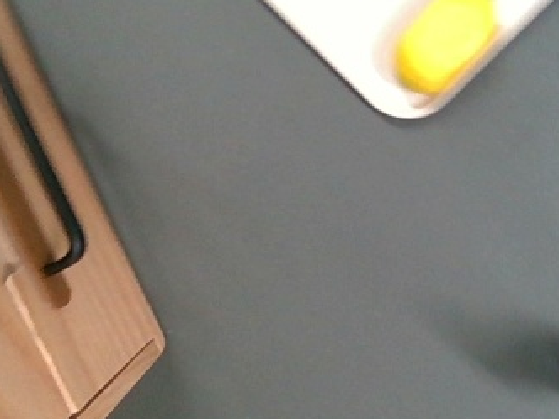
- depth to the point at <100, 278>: 476mm
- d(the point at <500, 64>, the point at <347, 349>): 251mm
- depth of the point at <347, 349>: 529mm
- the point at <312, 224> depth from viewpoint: 517mm
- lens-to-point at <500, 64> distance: 479mm
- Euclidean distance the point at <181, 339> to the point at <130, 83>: 215mm
